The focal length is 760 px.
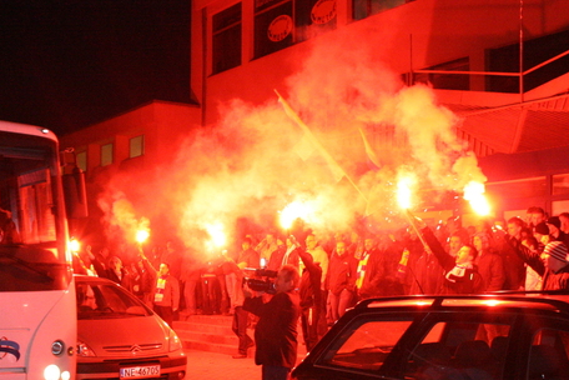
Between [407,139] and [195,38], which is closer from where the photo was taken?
[407,139]

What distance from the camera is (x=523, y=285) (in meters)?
11.4

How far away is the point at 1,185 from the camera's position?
287 inches

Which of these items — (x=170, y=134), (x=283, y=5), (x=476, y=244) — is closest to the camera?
(x=476, y=244)

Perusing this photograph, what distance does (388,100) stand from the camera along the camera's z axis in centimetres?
1656

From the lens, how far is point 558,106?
12.4 meters

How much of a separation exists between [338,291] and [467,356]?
846cm

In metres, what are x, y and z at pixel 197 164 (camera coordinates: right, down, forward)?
(-2.70, -0.80, 23.66)

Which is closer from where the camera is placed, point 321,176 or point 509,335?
point 509,335

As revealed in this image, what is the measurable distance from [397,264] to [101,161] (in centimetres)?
2129

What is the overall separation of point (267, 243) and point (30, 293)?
31.0 ft

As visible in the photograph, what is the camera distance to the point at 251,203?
827 inches

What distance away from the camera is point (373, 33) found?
19.0 metres

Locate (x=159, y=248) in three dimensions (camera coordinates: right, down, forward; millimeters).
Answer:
(-3321, 1537, 20051)

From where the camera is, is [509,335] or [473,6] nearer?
[509,335]

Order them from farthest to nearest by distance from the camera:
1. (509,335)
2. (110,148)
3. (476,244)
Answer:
(110,148) > (476,244) > (509,335)

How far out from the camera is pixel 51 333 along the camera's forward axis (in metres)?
6.90

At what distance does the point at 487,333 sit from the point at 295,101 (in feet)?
50.0

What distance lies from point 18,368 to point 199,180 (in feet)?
53.0

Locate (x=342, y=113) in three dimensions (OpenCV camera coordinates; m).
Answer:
(1.31, -1.75, 17.55)

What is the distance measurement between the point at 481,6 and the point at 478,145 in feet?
9.97

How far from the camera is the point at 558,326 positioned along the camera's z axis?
4356 mm

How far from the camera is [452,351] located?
500cm
